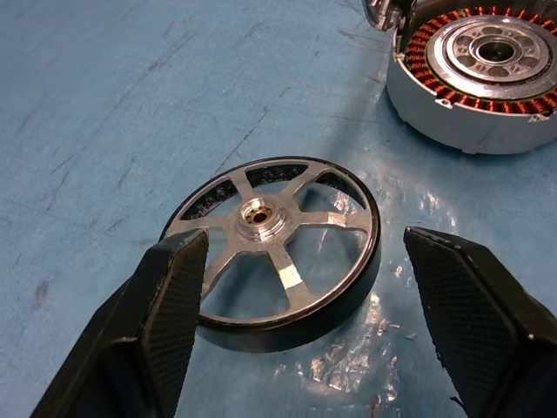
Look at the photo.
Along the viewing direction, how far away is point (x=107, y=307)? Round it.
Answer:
7 centimetres, roughly.
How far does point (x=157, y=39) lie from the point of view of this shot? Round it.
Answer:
Depth: 24 centimetres.
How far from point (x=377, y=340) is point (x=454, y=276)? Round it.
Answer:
Somewhere around 6 centimetres.
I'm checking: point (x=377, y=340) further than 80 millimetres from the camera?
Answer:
Yes
